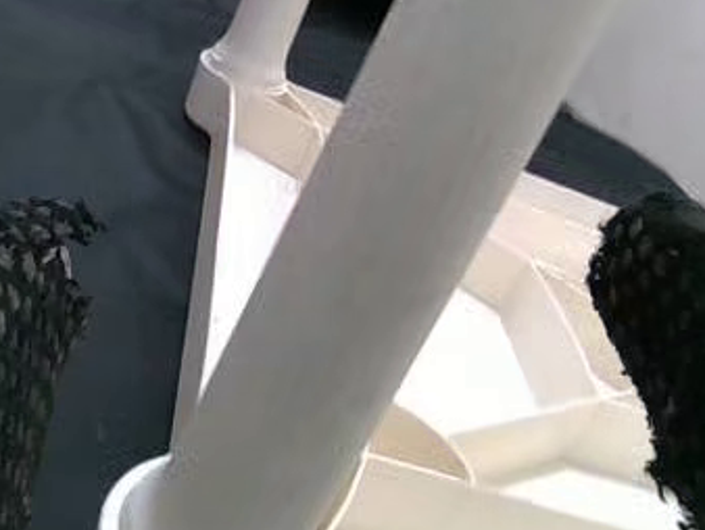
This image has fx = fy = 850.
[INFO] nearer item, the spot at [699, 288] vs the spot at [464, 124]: The spot at [699, 288].
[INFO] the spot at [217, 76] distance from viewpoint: 448 millimetres.
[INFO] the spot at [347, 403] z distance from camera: 174 millimetres.
